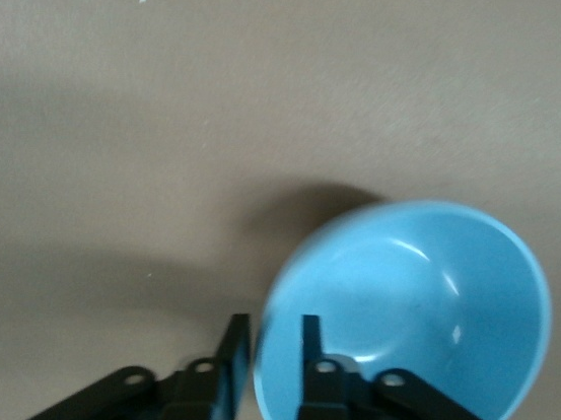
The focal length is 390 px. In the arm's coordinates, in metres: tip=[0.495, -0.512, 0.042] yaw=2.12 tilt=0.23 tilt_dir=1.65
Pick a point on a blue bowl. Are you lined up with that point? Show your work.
Blue bowl: at (425, 287)
Spot straight below the gripper: (274, 353)
Error right in the image ≈ 0.082 m
Error up in the image ≈ 0.012 m
Image right, in the arm's axes = (cos(yaw), sin(yaw)) = (cos(2.12), sin(2.12)) = (-0.522, 0.853)
Image up, in the arm's axes = (-sin(yaw), cos(yaw)) = (-0.853, -0.522)
Move = error right · image right + error up · image up = 0.082 · (-0.522, 0.853) + 0.012 · (-0.853, -0.522) = (-0.053, 0.064) m
New position = tip + move = (0.495, -0.512) + (-0.053, 0.064) = (0.442, -0.448) m
Length of the move = √((-0.053)² + 0.064²) = 0.083 m
Lined up (within 0.02 m)? 0.083 ≥ 0.02, so no
